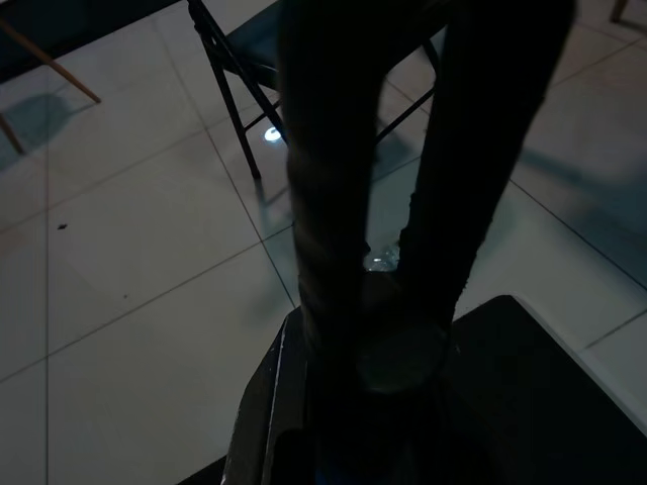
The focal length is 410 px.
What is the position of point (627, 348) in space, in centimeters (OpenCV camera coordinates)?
(46.8, 17.0, 63.3)

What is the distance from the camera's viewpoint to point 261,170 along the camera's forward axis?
1.086 m

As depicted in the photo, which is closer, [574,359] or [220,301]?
[574,359]

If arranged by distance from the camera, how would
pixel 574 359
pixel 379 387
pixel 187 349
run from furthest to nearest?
pixel 187 349, pixel 574 359, pixel 379 387

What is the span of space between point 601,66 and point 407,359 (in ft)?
4.131

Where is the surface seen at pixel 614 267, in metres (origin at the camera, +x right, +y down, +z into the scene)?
(0.515, 0.051, 0.727)

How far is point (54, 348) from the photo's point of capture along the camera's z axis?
889 millimetres

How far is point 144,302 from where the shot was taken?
90.8 cm

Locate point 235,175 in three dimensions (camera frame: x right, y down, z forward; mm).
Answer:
(-240, -169, 1099)

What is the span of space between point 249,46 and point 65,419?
2.600ft

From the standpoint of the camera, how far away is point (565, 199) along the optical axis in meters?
0.830

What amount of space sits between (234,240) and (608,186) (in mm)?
804

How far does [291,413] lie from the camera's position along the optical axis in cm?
6.5

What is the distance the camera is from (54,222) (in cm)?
114.8

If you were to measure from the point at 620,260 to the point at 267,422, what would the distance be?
859mm

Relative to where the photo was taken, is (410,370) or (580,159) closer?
(410,370)

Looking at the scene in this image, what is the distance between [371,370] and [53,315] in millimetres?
1097

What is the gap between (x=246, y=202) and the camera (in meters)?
1.026

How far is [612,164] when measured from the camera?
2.795 feet

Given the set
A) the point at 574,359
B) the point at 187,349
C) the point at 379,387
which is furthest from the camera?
the point at 187,349

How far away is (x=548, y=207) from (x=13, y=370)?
1176mm

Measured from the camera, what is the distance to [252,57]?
723mm

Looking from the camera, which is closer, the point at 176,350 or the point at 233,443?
the point at 233,443
